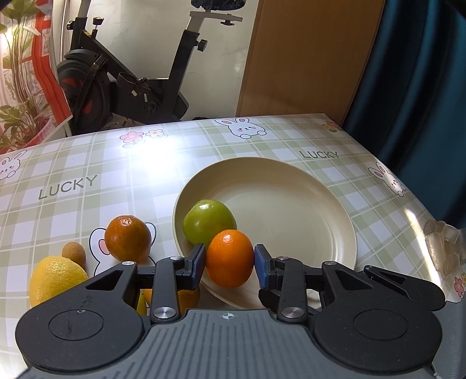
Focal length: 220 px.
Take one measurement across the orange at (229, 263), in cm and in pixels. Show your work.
Real size ≈ 4.0 cm
Endpoints: (227, 287), (232, 229)
Apparent size = √((232 - 227)² + (287 - 229)²) = 58 px
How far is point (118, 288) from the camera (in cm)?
6.9
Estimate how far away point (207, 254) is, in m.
0.145
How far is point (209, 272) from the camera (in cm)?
14.3
